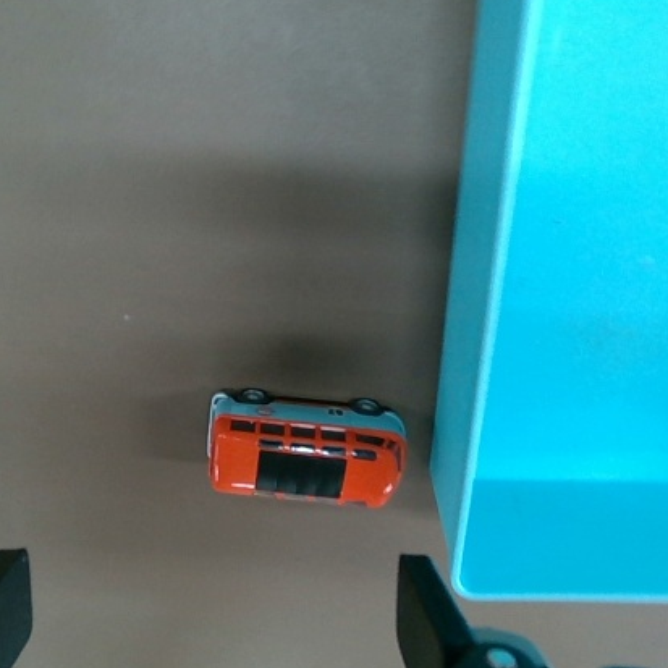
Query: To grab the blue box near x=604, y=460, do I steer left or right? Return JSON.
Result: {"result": "right"}
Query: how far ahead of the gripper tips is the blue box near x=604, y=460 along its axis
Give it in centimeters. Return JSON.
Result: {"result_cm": 24.4}
